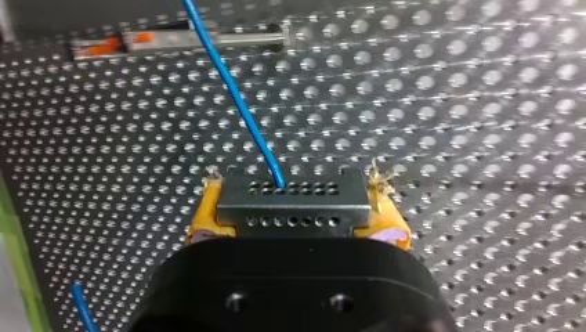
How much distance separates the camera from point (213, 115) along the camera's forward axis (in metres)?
0.346

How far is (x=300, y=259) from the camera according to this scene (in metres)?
0.084

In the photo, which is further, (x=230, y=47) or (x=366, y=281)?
(x=230, y=47)

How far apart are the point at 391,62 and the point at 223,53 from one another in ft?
0.429

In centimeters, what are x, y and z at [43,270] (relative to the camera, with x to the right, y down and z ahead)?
(-31.4, 12.6, 52.6)

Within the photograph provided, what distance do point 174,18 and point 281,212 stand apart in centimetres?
26.6

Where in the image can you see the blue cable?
(231, 89)

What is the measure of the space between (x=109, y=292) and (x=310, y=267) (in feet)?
1.558

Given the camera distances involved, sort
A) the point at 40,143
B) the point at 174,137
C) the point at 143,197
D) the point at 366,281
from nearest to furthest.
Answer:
the point at 366,281
the point at 174,137
the point at 143,197
the point at 40,143

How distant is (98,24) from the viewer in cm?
36.0

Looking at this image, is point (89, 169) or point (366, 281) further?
point (89, 169)

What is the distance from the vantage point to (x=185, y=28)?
1.075ft

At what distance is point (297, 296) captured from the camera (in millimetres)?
75

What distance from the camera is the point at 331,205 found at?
0.115m

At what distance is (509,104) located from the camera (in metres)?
0.257

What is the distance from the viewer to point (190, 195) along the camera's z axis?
38.6cm

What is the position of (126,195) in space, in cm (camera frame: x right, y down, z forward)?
(-16.7, 2.6, 42.0)

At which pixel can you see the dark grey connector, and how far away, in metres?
(292,198), 0.119 metres

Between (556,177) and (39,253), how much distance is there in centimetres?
55.3
